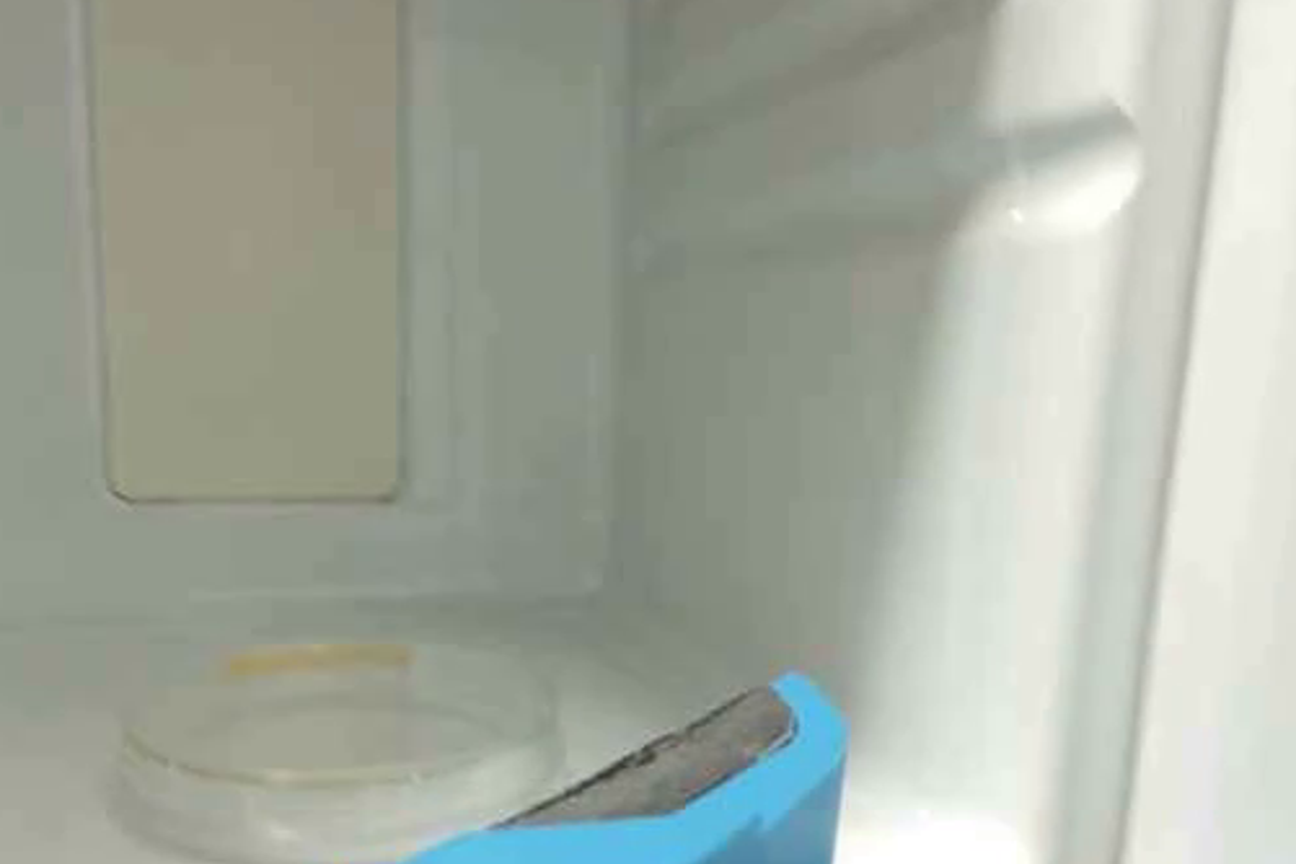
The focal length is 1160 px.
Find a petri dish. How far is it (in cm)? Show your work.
Location: (399, 779)
Opposite edges: (122, 755), (560, 755)
Apparent span = 560 - 122 = 438 px
Physical span ~ 8.9 cm
Distance from the camera = focal length * physical span / apparent span = 1160 * 8.9 / 438 = 23.6 cm
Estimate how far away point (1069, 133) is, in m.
0.214
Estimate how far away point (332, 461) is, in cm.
41.3
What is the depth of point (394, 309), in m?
0.408
